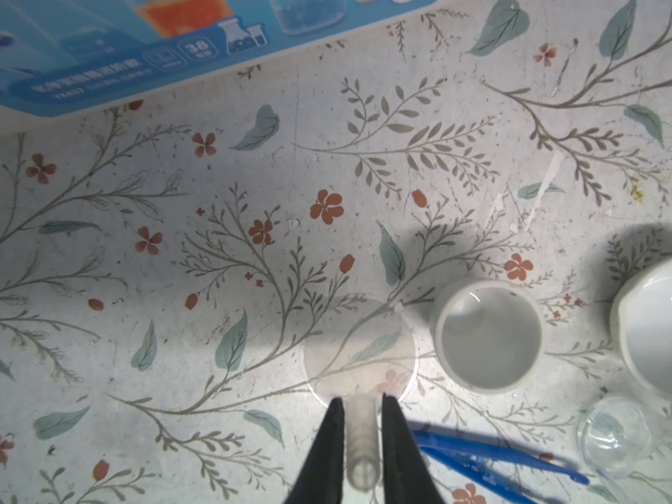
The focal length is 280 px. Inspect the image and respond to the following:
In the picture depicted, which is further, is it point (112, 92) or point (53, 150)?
point (53, 150)

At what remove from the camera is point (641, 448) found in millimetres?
139

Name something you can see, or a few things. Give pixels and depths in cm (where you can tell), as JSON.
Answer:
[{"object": "clear flask", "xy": [612, 436]}, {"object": "small white dish", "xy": [489, 333]}, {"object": "whitish rod", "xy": [362, 436], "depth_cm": 7.7}, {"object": "clear round disc", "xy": [360, 344]}]

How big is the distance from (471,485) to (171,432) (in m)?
0.166

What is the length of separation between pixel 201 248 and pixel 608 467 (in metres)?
0.246

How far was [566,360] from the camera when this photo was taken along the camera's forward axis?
14.1cm

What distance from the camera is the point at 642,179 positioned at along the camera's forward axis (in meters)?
0.133

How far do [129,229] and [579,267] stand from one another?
23.6 centimetres

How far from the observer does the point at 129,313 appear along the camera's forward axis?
0.159 m

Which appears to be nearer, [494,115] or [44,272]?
[494,115]

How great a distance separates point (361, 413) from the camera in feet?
0.274

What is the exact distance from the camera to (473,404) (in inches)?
5.80

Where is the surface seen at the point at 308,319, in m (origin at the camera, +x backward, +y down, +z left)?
(-0.152, 0.034, 0.014)

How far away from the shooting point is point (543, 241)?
13.9cm

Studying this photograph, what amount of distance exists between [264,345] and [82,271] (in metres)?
0.100

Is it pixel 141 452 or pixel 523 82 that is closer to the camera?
pixel 523 82

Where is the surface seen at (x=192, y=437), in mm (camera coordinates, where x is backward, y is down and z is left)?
(-161, 94, 76)

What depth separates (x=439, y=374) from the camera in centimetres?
14.8
